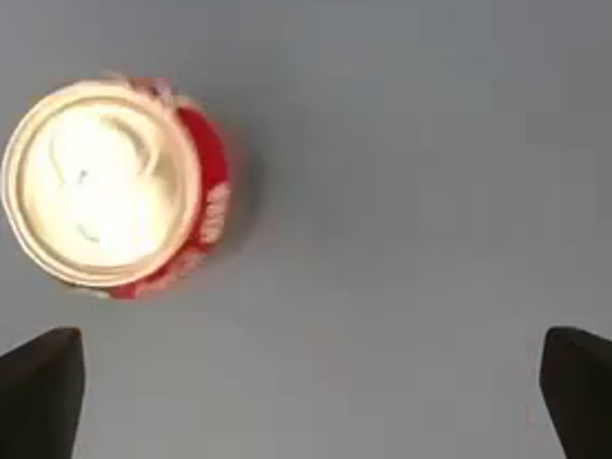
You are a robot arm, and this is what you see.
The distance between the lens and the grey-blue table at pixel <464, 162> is 29.6 centimeters.
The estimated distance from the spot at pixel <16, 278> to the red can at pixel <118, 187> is 15.5 centimeters.
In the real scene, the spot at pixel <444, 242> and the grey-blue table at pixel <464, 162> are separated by 3.3 centimeters, point to point.
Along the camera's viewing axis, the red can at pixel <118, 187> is 18.0 centimeters out.
